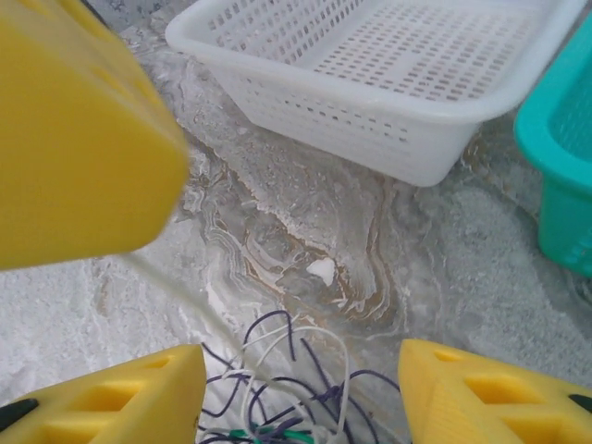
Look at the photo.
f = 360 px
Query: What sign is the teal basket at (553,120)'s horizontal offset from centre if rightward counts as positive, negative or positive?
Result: Positive
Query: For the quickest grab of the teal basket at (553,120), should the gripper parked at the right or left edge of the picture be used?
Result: Right
